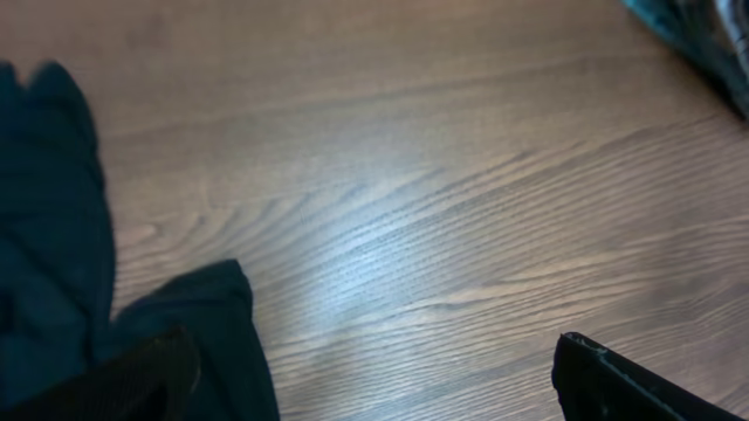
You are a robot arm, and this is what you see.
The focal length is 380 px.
Only counting the approach direction, the black garment at column 59, row 335 is forward of the fingertip plane by 13.6 cm.
Measured sideways from the fingers, the position of the black garment at column 59, row 335 is 23.1 cm to the left.
